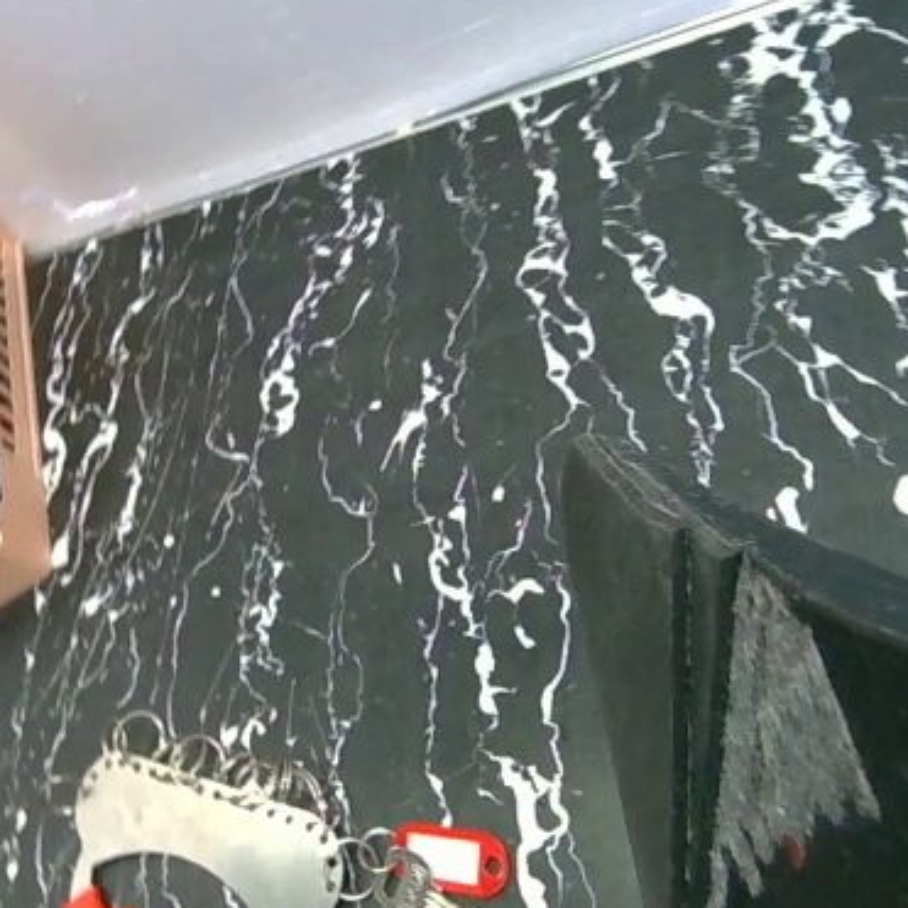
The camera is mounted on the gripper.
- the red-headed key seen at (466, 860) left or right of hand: right
